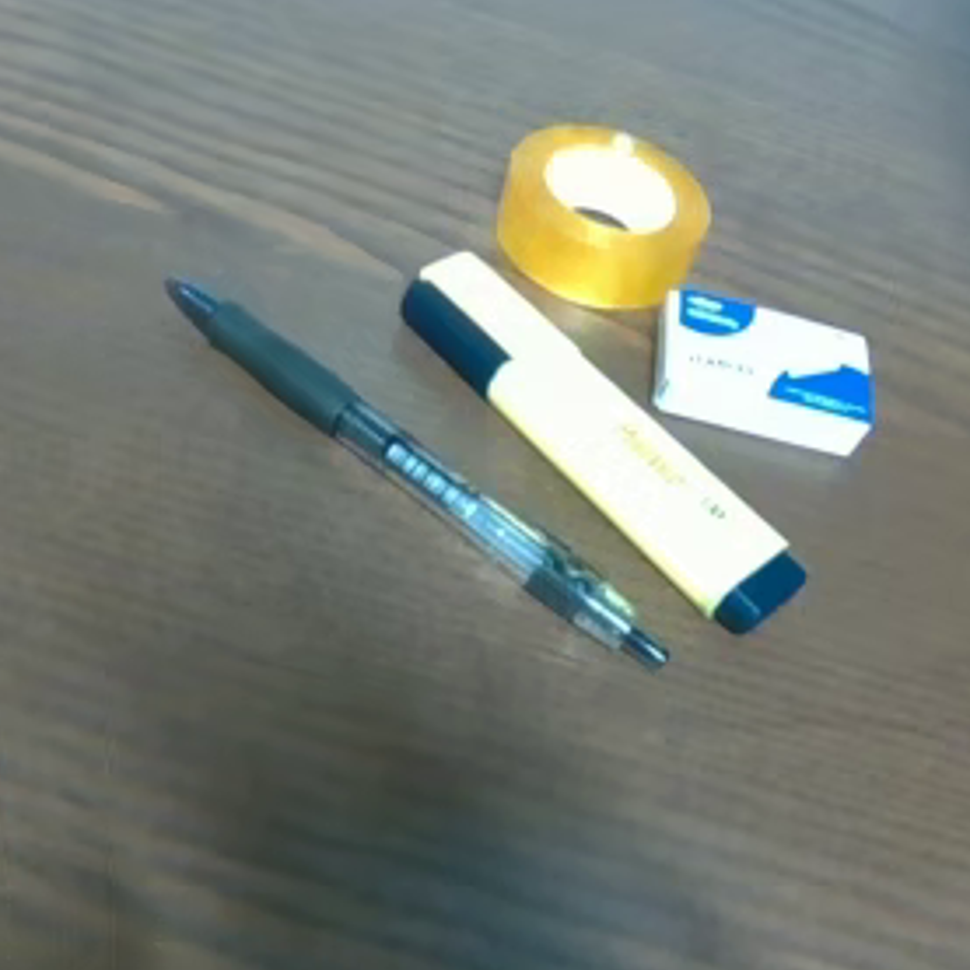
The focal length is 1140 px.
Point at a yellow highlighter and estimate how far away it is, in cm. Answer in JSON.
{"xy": [632, 467], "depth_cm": 25.5}
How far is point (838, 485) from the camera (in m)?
0.285
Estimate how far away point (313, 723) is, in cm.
22.0
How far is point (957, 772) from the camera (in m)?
0.245
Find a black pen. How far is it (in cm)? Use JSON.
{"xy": [306, 386], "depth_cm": 25.5}
